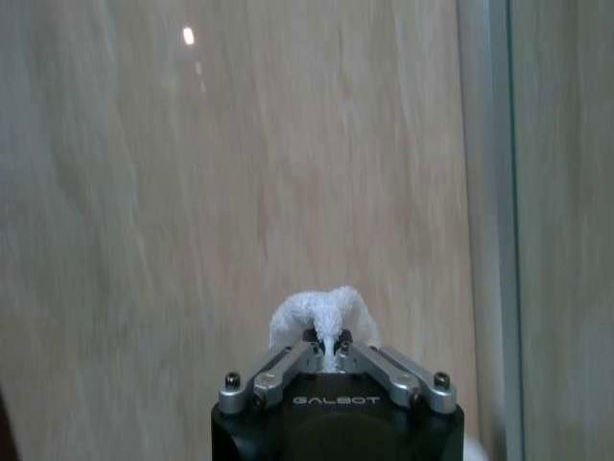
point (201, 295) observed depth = 29.2 centimeters
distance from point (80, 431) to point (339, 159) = 30.6 centimeters
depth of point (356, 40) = 29.5 centimeters
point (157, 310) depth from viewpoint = 28.6 centimeters
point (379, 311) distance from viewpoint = 32.9 centimeters
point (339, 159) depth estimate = 30.0 centimeters
